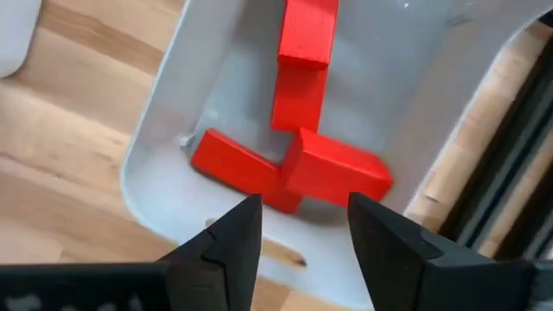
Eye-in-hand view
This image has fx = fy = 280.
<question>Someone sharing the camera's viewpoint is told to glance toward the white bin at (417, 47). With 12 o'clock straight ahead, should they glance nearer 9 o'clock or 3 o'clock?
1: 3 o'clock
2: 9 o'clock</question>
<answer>1</answer>
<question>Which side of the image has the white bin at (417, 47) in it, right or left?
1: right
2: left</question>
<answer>1</answer>
